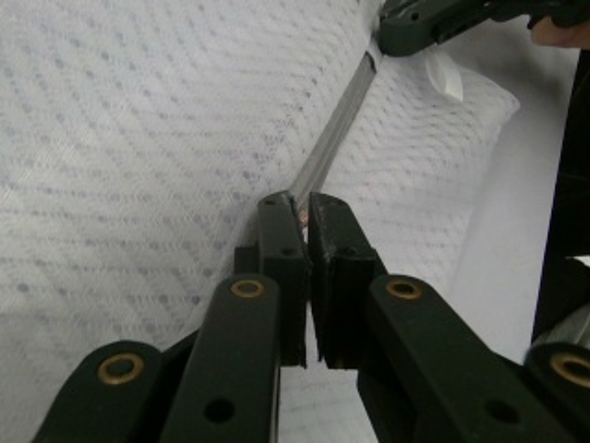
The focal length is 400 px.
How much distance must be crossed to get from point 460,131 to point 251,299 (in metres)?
0.138

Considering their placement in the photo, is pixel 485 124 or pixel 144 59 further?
pixel 485 124

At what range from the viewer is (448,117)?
0.571ft

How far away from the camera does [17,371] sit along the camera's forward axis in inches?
3.10

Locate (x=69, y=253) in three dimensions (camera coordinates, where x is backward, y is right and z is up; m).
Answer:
(-0.089, -0.053, -0.008)

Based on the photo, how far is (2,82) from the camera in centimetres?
8.8

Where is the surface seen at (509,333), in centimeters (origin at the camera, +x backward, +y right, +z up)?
(-18.8, 9.6, -5.0)

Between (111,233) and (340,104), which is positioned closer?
(111,233)

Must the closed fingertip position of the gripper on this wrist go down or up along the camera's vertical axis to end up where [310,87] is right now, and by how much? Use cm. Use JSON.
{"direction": "up", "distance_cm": 5.0}

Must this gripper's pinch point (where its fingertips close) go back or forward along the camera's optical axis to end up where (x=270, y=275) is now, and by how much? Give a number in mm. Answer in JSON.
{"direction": "back", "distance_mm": 33}

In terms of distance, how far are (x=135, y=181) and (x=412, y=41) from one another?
0.408ft

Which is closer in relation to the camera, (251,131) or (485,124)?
(251,131)

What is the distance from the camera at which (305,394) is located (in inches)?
4.35

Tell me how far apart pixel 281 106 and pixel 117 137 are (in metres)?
0.056

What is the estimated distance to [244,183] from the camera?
0.394 feet

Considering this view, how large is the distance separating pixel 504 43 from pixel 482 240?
5.00 inches

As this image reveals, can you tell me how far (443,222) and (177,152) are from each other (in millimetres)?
109

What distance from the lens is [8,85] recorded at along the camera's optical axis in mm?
88

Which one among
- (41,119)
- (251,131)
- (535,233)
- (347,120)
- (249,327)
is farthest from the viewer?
(535,233)

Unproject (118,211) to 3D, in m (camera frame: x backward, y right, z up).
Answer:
(-0.097, -0.044, 0.003)

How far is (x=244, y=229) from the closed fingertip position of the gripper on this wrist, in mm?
15

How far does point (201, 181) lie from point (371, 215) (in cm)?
5.8

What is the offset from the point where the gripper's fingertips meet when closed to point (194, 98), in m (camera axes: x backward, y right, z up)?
(-0.005, -0.030, 0.039)

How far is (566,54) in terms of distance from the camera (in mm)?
286

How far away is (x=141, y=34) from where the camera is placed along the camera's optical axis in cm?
11.0

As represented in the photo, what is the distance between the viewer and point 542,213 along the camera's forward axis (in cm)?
22.7

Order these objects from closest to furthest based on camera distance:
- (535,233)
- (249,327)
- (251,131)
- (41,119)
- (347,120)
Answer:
(249,327) → (41,119) → (251,131) → (347,120) → (535,233)
